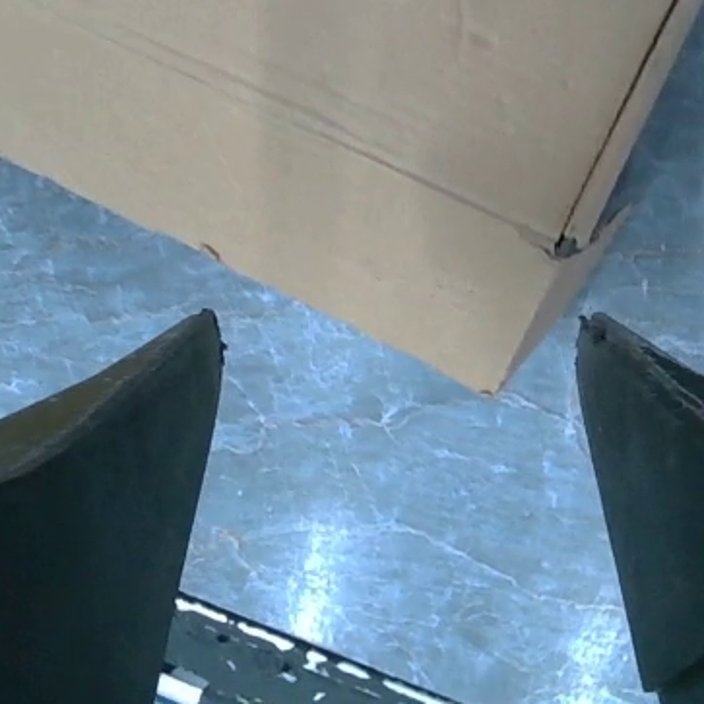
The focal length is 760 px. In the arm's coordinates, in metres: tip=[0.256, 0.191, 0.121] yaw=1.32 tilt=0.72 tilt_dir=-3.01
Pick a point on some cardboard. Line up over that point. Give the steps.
Cardboard: at (348, 33)
Where the gripper would land: (463, 265)
Gap right in the image ≈ -0.030 m
Gap up in the image ≈ 0.059 m
Image right, in the arm's axes = (cos(yaw), sin(yaw)) = (cos(1.32), sin(1.32)) = (0.248, 0.969)
Image up, in the arm's axes = (-sin(yaw), cos(yaw)) = (-0.969, 0.248)
Move = gap right · image right + gap up · image up = -0.030 · (0.248, 0.969) + 0.059 · (-0.969, 0.248) = (-0.065, -0.014) m
Goal = tip + move = (0.256, 0.191) + (-0.065, -0.014) = (0.191, 0.177) m
Length of the move = √((-0.065)² + (-0.014)²) = 0.066 m
Lined up to begin with (within 0.02 m)? 0.066 ≥ 0.02, so no
